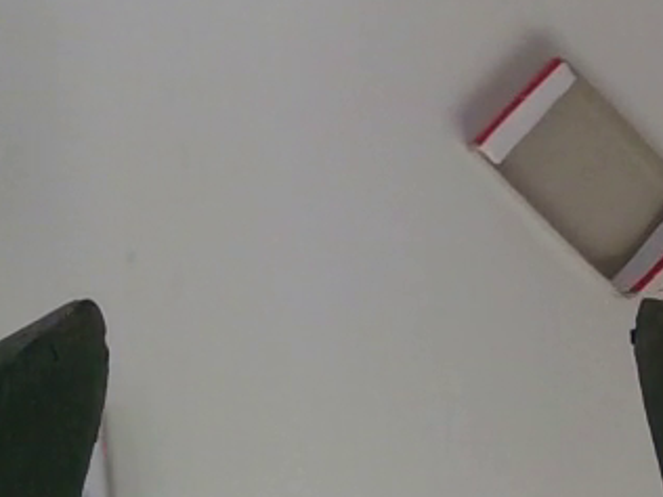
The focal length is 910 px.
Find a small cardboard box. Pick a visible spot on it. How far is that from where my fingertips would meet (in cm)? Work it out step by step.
Where the fingertips would meet: at (370, 320), depth ≈ 14.9 cm
Small cardboard box: at (575, 160), depth ≈ 27.2 cm
Ahead = object depth − fingertip depth = 27.2 − 14.9 = 12.3 cm
Right of the fingertips ≈ 6.0 cm
Down from the fingertips ≈ -3.4 cm
Straight-line distance = √(ahead² + right² + down²) = √(12.3² + 6.0² + (-3.4)²) = 14.1 cm
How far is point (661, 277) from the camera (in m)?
0.28
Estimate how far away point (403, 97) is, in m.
0.27
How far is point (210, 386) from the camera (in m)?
0.26
